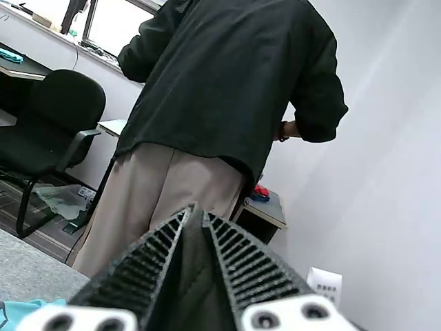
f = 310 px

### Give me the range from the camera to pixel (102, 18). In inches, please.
around 74.6 inches

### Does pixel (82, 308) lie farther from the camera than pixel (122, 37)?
no

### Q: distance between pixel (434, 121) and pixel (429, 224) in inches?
around 15.4 inches

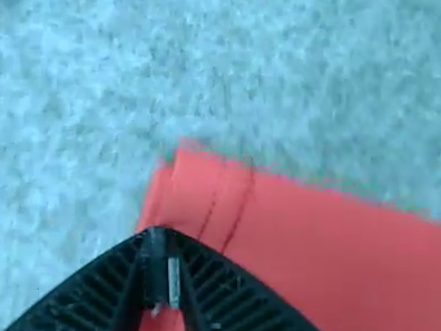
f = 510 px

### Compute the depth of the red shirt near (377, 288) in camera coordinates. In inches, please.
around 5.4 inches

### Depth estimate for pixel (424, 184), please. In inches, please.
around 5.2 inches

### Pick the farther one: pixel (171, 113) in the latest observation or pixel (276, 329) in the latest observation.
pixel (171, 113) in the latest observation

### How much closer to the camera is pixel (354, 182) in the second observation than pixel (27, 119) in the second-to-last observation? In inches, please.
62.7 inches

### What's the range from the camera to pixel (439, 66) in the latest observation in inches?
around 5.0 inches

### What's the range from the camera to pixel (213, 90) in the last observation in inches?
around 4.8 inches

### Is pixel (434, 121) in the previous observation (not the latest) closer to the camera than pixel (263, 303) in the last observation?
no

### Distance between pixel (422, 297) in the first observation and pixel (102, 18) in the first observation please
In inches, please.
around 81.2 inches

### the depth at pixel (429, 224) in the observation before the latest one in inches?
around 41.2 inches

